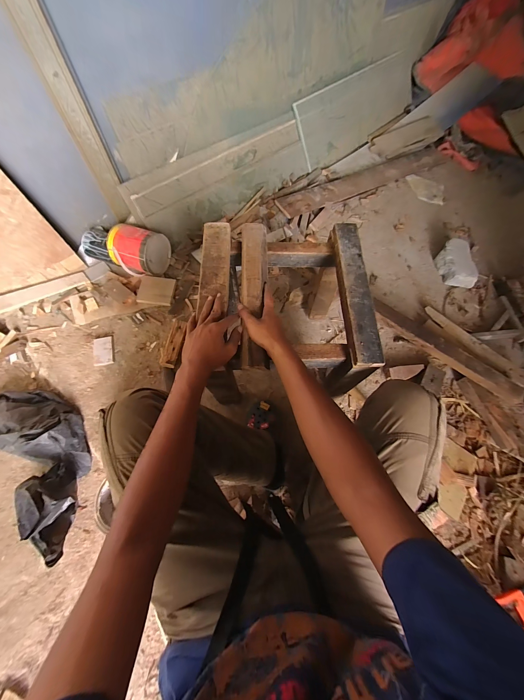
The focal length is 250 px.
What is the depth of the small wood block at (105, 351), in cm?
87.3
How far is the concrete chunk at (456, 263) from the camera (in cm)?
108.0
